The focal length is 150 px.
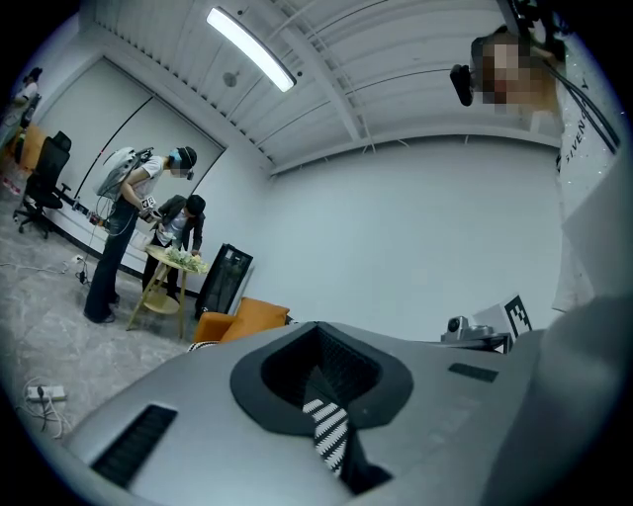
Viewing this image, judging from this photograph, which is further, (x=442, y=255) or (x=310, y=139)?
(x=310, y=139)

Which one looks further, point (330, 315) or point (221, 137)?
point (221, 137)

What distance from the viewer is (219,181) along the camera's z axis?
2062 millimetres

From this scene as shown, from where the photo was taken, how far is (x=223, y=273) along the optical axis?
1.65 meters

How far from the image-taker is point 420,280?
2.623 feet

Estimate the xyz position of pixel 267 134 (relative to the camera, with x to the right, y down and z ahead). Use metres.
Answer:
(-0.795, -1.868, 2.004)

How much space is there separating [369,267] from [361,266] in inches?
2.43

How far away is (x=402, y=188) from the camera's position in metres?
1.14

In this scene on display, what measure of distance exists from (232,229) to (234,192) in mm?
656

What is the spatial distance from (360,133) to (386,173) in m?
0.62

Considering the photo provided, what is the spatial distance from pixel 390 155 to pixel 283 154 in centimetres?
184.3

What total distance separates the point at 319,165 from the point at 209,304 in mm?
2423

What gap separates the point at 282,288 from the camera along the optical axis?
1.41 m

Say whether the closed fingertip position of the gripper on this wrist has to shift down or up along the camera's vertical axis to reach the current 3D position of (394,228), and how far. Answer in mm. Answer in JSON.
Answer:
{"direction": "up", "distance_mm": 211}

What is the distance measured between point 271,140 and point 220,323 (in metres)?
2.66

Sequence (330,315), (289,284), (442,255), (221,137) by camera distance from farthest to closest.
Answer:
(221,137) → (289,284) → (330,315) → (442,255)

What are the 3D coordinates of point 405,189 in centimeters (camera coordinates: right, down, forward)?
(75.7, -52.0, 111.8)

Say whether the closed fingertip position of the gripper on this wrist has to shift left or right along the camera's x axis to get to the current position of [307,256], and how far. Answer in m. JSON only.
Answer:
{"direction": "left", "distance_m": 0.099}

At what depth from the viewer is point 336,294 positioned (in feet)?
3.56

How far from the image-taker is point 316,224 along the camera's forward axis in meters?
1.53

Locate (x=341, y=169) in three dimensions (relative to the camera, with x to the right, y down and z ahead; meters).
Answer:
(0.313, -1.004, 1.716)

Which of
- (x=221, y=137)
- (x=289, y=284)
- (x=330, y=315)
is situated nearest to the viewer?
(x=330, y=315)

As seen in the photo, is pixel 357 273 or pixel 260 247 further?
pixel 260 247

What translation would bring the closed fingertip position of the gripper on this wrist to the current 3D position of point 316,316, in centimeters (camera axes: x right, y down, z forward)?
(-1.3, 46.5, 98.1)

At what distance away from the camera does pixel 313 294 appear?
1.20 m

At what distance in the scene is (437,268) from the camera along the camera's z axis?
766mm

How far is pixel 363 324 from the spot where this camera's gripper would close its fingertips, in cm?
93.3
